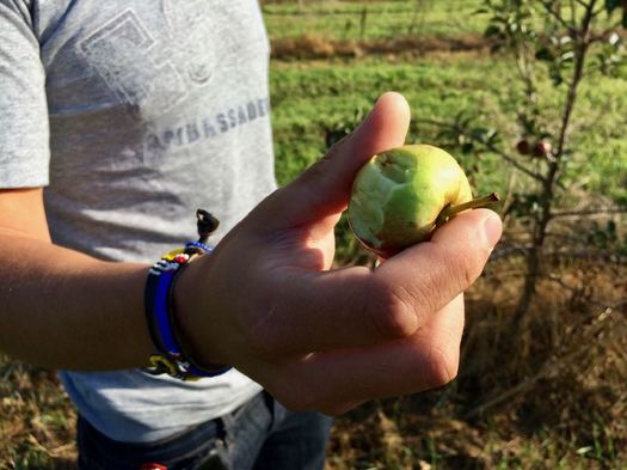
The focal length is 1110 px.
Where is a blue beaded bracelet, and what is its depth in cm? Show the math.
Location: (166, 312)
Edges: (168, 374), (198, 209)
Size in the image = √((198 - 168)² + (374 - 209)²) = 168 px
Real size ≈ 7.6 cm
Distance from the camera = focal length × real size / size in the image = 1110 × 7.6 / 168 = 50.2 cm
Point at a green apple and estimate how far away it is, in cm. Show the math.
Location: (407, 196)
Edges: (350, 224), (462, 171)
Size in the image = √((462 - 350)² + (224 - 171)²) = 124 px
Real size ≈ 5.8 cm
Distance from the camera = focal length × real size / size in the image = 1110 × 5.8 / 124 = 51.9 cm
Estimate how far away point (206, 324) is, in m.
0.494
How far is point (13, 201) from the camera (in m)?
0.554
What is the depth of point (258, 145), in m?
0.745
